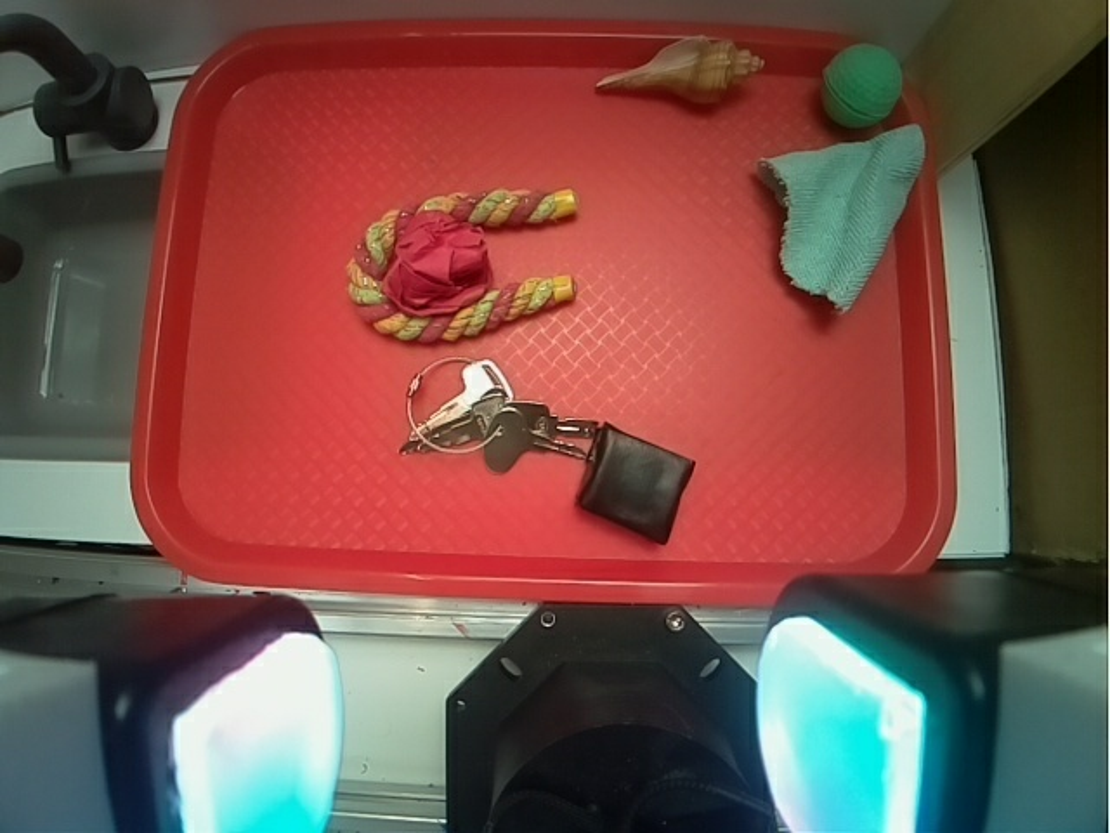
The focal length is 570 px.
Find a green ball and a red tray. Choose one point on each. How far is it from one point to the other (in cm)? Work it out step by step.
Green ball: at (862, 84), depth ≈ 27.3 cm
Red tray: at (261, 521), depth ≈ 29.0 cm
Difference across the image ≈ 37.9 cm
Depth difference = 29.0 - 27.3 = 1.7 cm
Distance = sqrt(difference across the image^2 + depth difference^2) = sqrt(37.9^2 + 1.7^2) = 37.9 cm
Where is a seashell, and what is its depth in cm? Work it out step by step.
Location: (687, 70)
Opposite edges: (628, 70), (760, 70)
Apparent size = 760 - 628 = 132 px
Physical size ≈ 6.8 cm
Depth = focal length * physical size / apparent size = 570 * 6.8 / 132 = 29.4 cm
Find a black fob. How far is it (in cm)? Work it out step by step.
Location: (635, 481)
Opposite edges: (588, 464), (679, 503)
Apparent size = sqrt((679 - 588)^2 + (503 - 464)^2) = 99 px
Physical size ≈ 4.6 cm
Depth = focal length * physical size / apparent size = 570 * 4.6 / 99 = 26.5 cm
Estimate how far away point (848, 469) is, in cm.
28.1
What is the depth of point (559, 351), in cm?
29.0
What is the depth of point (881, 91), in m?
0.27
